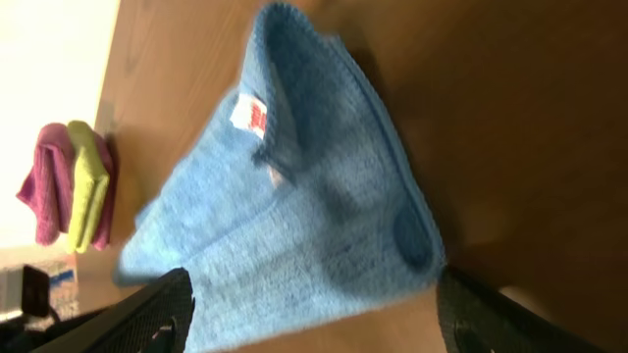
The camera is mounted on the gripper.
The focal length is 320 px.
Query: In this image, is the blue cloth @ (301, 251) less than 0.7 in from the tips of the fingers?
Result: Nope.
